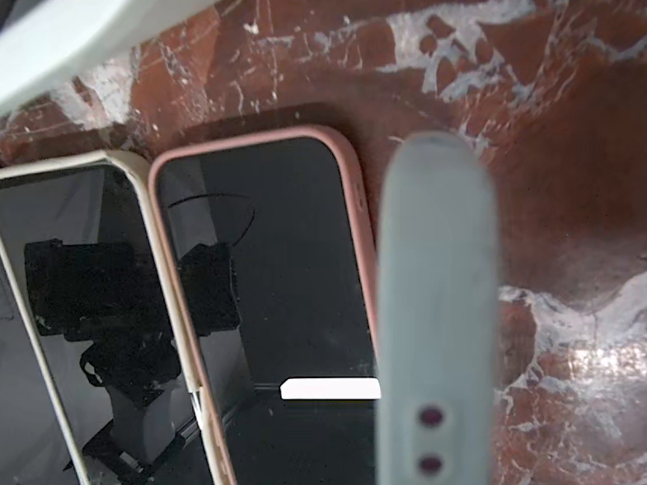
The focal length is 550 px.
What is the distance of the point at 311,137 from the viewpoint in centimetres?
17.0

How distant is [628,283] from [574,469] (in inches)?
2.46

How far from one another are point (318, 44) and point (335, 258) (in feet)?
0.195

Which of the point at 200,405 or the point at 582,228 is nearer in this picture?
the point at 582,228

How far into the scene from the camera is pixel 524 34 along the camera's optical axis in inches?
5.58

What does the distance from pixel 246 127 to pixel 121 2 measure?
0.306 feet

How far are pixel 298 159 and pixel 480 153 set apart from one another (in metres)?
0.054

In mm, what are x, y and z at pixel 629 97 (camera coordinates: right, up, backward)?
(78, 35, -133)

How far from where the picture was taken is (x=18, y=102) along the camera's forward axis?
12.2 centimetres

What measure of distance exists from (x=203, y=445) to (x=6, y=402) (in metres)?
0.103

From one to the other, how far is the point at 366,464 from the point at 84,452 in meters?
0.135

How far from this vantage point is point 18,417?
0.273m

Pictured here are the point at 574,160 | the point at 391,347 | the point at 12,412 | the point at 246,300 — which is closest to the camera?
the point at 391,347

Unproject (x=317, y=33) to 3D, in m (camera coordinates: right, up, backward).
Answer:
(0.000, 0.056, -0.170)

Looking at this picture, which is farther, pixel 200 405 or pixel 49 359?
pixel 49 359

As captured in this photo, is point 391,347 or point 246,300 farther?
point 246,300

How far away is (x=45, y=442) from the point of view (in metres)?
0.269

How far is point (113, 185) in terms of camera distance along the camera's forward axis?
0.210 m

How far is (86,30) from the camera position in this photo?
103 mm

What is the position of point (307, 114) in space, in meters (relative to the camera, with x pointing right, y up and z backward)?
(-0.003, 0.036, -0.180)

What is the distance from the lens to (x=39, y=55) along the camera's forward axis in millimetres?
109

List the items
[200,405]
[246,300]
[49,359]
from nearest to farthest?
[246,300], [200,405], [49,359]

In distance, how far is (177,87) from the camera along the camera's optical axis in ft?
0.656
